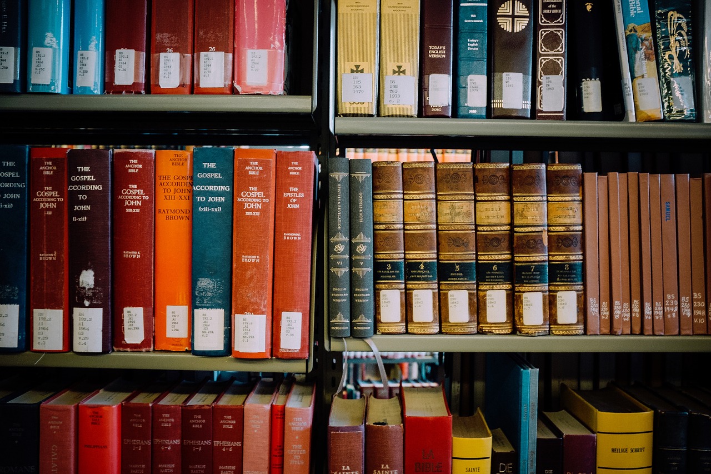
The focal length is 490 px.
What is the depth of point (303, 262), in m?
0.570
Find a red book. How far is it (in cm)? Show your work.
Location: (293, 253)
Opposite edges: (290, 357), (296, 152)
Apparent span = √((296 − 290)² + (357 − 152)²) = 205 px
Actual span ≈ 24.0 cm
Depth = focal length × actual span / apparent span = 490 × 24.0 / 205 = 57.4 cm
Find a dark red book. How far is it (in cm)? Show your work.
Location: (48, 251)
Opposite edges: (47, 149), (50, 351)
Apparent span = √((50 − 47)² + (351 − 149)²) = 202 px
Actual span ≈ 23.8 cm
Depth = focal length × actual span / apparent span = 490 × 23.8 / 202 = 57.7 cm
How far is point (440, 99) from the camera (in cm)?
58.5
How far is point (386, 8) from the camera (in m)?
0.592
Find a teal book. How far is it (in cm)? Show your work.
Location: (212, 250)
Opposite edges: (210, 354), (213, 148)
Apparent span = √((213 − 210)² + (354 − 148)²) = 206 px
Actual span ≈ 24.1 cm
Depth = focal length × actual span / apparent span = 490 × 24.1 / 206 = 57.3 cm
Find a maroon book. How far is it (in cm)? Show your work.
Location: (133, 248)
Opposite edges: (133, 149), (133, 350)
Apparent span = 350 − 149 = 201 px
Actual span ≈ 23.5 cm
Depth = focal length × actual span / apparent span = 490 × 23.5 / 201 = 57.3 cm
